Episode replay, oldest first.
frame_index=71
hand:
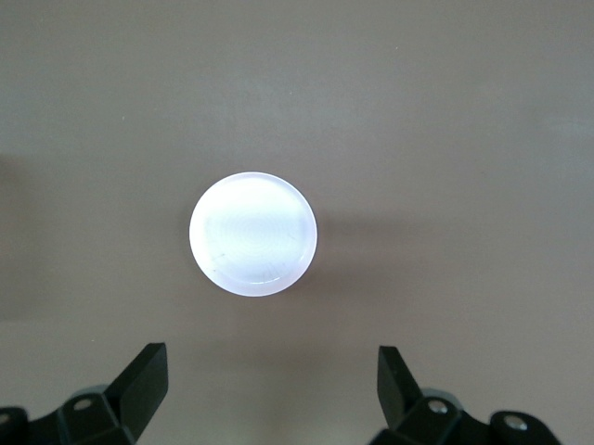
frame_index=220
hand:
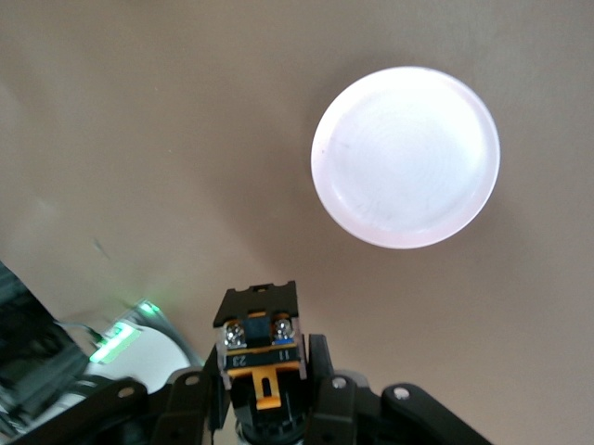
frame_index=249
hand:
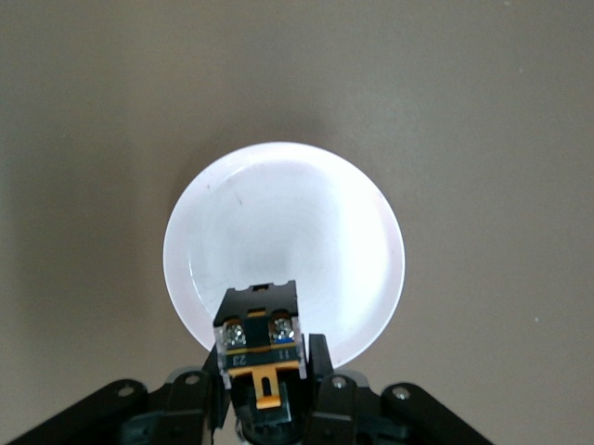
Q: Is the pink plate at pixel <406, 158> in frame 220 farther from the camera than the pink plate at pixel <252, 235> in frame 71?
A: No
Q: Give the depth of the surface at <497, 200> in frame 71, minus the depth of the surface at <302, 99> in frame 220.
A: 14.1 cm
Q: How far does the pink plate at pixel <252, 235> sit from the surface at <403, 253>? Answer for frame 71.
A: 22.9 cm
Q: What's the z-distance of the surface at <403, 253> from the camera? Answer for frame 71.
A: 54.5 cm
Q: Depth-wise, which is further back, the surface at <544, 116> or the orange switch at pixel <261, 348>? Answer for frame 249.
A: The surface at <544, 116>
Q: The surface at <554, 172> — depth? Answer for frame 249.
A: 26.8 cm
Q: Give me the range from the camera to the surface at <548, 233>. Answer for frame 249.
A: 27.4 cm
